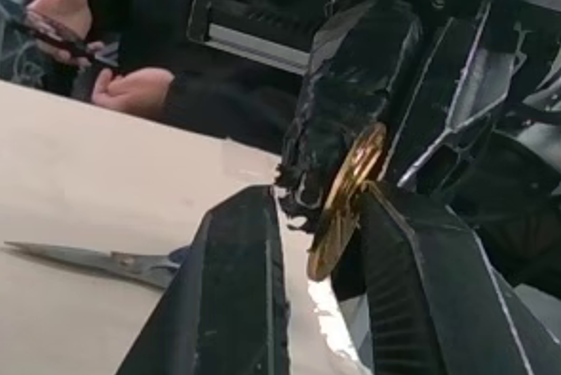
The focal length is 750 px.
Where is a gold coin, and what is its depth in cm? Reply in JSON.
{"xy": [337, 221], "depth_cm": 10.2}
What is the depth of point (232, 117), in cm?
86.9
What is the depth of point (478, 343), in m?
0.065
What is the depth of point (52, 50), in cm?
90.7
